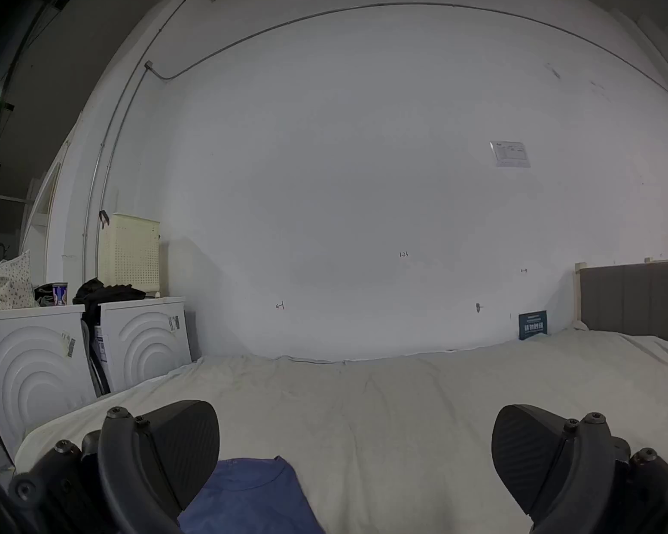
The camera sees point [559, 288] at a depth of 0.898 m.
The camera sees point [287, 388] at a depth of 0.738 m.
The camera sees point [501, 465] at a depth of 0.055 m.
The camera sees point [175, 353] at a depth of 1.122 m.
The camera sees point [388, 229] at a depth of 1.140 m.
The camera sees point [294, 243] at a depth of 1.250 m.
